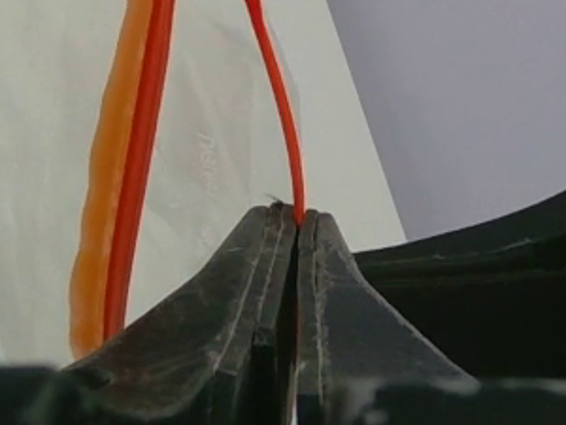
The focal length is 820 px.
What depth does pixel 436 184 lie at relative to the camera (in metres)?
0.854

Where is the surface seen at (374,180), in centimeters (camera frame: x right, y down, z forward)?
(9.4, -3.3, 83.1)

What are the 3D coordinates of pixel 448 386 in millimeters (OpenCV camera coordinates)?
(7, 7, 34)

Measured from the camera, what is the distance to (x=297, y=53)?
77.0 cm

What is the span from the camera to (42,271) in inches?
16.74

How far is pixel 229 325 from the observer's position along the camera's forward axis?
0.299ft

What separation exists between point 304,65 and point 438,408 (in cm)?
76.0

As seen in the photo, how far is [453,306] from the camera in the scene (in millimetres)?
204

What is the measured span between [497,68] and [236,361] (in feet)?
2.584

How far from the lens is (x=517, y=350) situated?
0.210 meters

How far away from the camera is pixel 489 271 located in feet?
0.660

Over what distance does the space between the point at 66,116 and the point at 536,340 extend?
0.331m

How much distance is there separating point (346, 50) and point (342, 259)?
816mm

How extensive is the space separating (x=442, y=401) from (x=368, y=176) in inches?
31.18

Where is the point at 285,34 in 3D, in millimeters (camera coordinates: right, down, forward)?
(3, -168, 763)

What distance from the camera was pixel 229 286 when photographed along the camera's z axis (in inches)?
4.08

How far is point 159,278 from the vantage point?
0.499m
